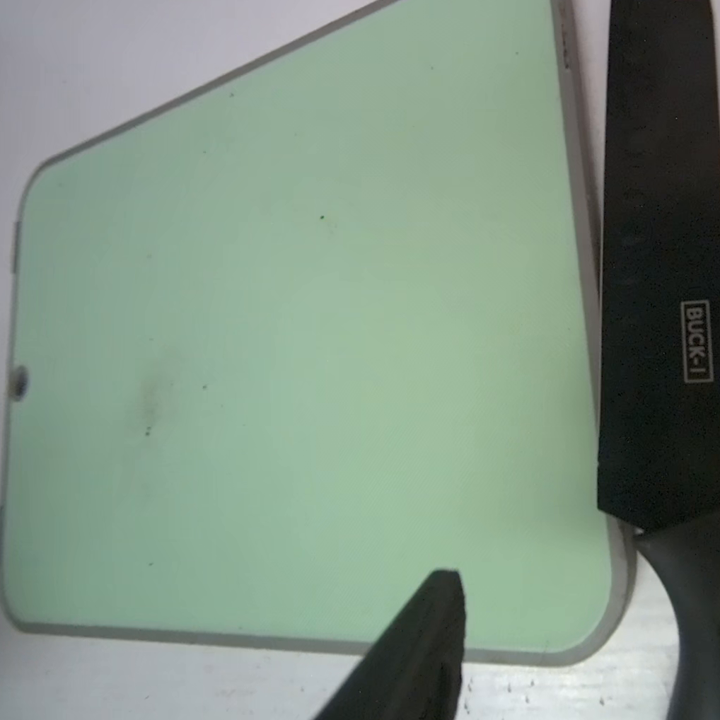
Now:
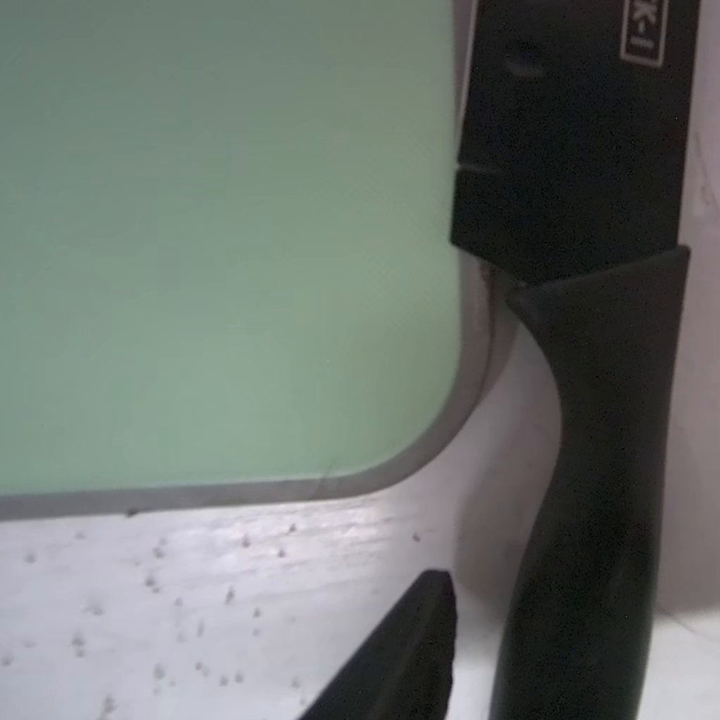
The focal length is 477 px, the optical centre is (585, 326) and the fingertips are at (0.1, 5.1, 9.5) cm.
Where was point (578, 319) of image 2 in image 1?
[680, 552]
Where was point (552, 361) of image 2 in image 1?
[665, 583]
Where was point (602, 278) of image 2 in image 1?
[688, 529]
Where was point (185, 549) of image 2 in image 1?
[481, 688]
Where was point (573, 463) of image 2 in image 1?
[687, 647]
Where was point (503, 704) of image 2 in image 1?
out of view
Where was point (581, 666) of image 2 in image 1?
out of view
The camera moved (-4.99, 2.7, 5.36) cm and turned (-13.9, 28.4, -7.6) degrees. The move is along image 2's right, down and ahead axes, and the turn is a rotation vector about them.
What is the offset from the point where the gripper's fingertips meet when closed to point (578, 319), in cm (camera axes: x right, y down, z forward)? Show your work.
Same point in image 1: (680, 552)
Lens distortion: small
Without the rotation = (680, 552) rotated by (13.9, -28.4, 7.6) degrees = (417, 421)
Disparity in x = 417 − 578 = -161 px
Pixels from centre = 417 − 585 = -168 px
Depth = (focal length × move right − pixels from centre × move ahead) ÷ disparity = (477 × (-4.99) − (-168) × 5.36) ÷ (-161) = (-2380.23 − (-900.48)) ÷ (-161) = -1479.75 ÷ (-161) = 9.2 cm
Right of the camera = (x − centre x) × depth ÷ focal length = (578 − 585) × 9.2 ÷ 477 = -0.1 cm
Down from the camera = (y − centre y) × depth ÷ focal length = (319 − 326) × 9.2 ÷ 477 = -0.1 cm
From the fingertips = (right, down, depth) − fingertips = (-0.1, -0.1, 9.2) − (0.1, 5.1, 9.5) = (-0.2, -5.2, -0.3) cm
Between the fingers? no
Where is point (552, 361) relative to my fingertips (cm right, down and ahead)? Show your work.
Same point in image 1: (665, 583)
Lens distortion: small
Without the rotation = (665, 583) rotated by (13.9, -28.4, 7.6) degrees = (398, 449)
Disparity in x = 398 − 552 = -154 px
Pixels from centre = 398 − 585 = -187 px
Depth = (focal length × move right − pixels from centre × move ahead) ÷ disparity = (477 × (-4.99) − (-187) × 5.36) ÷ (-154) = (-2380.23 − (-1002.32)) ÷ (-154) = -1377.91 ÷ (-154) = 8.9 cm
Right of the camera = (x − centre x) × depth ÷ focal length = (552 − 585) × 8.9 ÷ 477 = -0.6 cm
Down from the camera = (y − centre y) × depth ÷ focal length = (361 − 326) × 8.9 ÷ 477 = 0.7 cm
From the fingertips = (right, down, depth) − fingertips = (-0.6, 0.7, 8.9) − (0.1, 5.1, 9.5) = (-0.7, -4.4, -0.6) cm
Between the fingers? no
